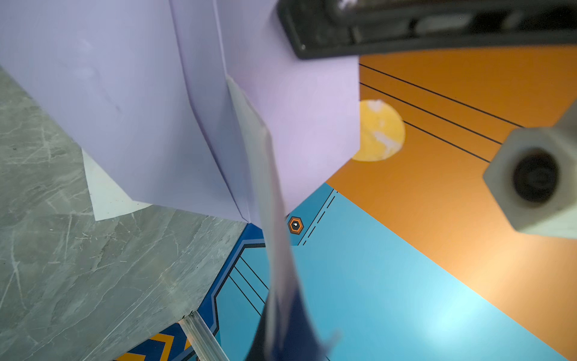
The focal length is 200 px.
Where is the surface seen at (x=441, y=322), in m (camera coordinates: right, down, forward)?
(0.316, 0.271, 0.401)

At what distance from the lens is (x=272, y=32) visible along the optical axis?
2.61 inches

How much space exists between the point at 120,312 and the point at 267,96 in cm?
49.4

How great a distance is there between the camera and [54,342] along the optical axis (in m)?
0.30

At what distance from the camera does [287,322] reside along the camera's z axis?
6.8 centimetres

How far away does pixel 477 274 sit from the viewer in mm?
380

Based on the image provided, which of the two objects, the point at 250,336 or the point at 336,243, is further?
the point at 250,336

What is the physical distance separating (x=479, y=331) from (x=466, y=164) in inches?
11.46

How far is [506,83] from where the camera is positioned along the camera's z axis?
0.39 metres

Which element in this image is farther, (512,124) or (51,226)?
(512,124)

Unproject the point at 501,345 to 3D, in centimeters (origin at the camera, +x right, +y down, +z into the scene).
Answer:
(39.6, 28.5, 36.5)

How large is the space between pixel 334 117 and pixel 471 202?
468 mm

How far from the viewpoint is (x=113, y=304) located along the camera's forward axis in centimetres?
34.8

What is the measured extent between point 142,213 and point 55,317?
172mm

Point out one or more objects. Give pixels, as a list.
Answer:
- round yellow sticker [379, 131]
- lilac envelope [125, 109]

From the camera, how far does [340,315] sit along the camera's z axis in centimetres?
48.2

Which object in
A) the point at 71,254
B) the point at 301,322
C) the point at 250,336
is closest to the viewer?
the point at 301,322

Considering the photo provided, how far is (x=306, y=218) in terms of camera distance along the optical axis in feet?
1.74
